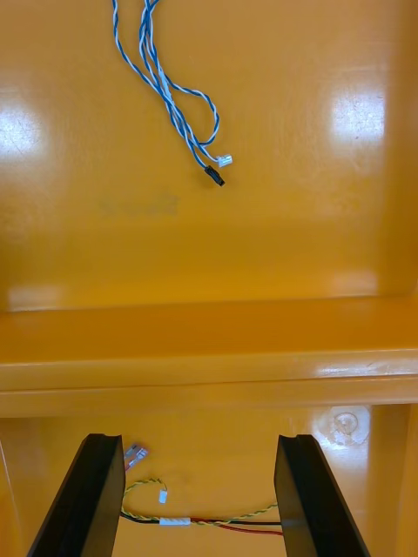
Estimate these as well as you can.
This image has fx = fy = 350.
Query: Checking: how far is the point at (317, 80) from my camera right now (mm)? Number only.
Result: 192
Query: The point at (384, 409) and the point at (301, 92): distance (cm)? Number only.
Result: 22.0
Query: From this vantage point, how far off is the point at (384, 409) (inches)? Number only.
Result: 9.7
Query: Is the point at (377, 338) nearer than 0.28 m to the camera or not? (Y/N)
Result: Y.
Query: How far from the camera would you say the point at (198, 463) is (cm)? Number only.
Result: 25.7
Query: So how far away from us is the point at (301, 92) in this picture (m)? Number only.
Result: 0.194
